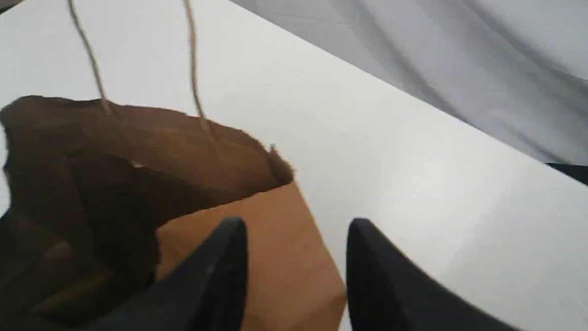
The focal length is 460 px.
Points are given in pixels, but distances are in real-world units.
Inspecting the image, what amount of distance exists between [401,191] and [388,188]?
15mm

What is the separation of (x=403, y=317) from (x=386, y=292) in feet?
0.037

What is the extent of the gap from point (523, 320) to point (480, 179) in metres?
0.151

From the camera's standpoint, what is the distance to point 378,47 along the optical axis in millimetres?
729

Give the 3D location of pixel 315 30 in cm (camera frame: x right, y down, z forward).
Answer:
(3.7, -23.1, 77.1)

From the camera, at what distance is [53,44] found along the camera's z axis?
0.729 m

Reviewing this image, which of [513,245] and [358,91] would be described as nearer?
[513,245]

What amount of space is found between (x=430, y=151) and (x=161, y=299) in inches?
19.63

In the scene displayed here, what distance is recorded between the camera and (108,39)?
74.2 centimetres

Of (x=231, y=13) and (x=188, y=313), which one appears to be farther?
(x=231, y=13)

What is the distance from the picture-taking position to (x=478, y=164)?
521 mm

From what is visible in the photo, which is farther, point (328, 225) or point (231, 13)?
point (231, 13)

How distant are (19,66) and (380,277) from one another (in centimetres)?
78.2

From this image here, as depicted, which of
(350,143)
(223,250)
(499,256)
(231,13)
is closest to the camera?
(223,250)

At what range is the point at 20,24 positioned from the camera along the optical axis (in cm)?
77.6

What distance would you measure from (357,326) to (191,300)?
1.86 inches

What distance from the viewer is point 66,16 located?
769mm

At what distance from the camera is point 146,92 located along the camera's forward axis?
0.656m

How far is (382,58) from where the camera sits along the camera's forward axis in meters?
0.730

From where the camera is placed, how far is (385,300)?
8.3 cm

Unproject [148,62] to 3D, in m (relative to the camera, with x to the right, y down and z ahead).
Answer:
(-0.223, -0.157, 0.695)

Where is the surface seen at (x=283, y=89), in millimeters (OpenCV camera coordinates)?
(-14, -106, 628)

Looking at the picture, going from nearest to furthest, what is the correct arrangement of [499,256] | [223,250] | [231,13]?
[223,250] → [499,256] → [231,13]
